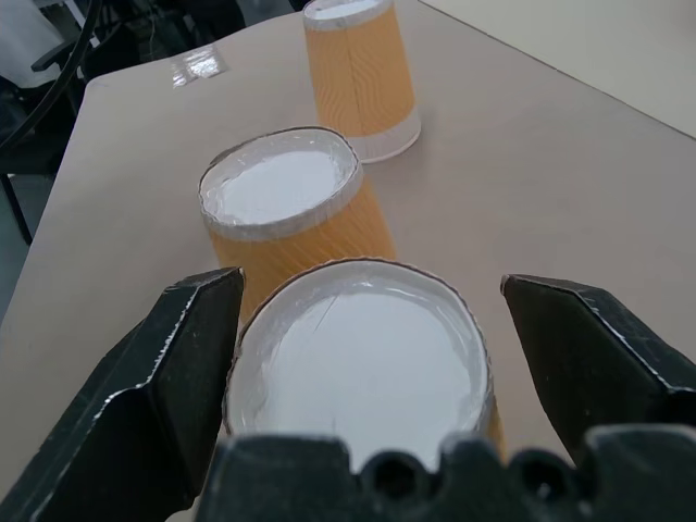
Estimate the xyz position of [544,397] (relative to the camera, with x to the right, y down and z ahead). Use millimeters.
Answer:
(41, 29, 88)

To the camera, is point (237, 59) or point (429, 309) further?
point (237, 59)

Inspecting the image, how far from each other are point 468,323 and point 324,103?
8.30 inches

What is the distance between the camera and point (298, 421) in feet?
0.244

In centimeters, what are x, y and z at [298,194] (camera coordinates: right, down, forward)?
(-1.3, -1.8, 12.5)

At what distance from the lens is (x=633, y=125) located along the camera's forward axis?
246 mm

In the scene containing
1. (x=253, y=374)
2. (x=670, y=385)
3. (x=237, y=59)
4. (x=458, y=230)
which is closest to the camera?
(x=670, y=385)

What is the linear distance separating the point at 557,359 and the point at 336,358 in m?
0.042

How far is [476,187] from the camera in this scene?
23.6cm

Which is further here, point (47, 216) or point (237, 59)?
point (237, 59)

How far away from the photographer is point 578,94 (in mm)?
282

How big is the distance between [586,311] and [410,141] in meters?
0.221

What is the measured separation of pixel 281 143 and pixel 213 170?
0.079 ft

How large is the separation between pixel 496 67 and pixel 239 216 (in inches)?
11.38

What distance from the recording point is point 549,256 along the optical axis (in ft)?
0.628

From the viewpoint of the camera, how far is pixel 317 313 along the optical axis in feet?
0.301

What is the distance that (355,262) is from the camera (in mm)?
101

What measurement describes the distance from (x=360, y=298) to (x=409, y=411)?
0.028 meters

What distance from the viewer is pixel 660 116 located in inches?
9.66

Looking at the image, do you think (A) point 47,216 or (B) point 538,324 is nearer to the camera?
(B) point 538,324

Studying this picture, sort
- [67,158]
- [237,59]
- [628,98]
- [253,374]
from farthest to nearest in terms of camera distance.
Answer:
[237,59]
[67,158]
[628,98]
[253,374]

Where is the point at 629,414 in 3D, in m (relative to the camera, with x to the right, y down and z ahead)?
(0.042, 0.023, 0.063)

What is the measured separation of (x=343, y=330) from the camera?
88mm
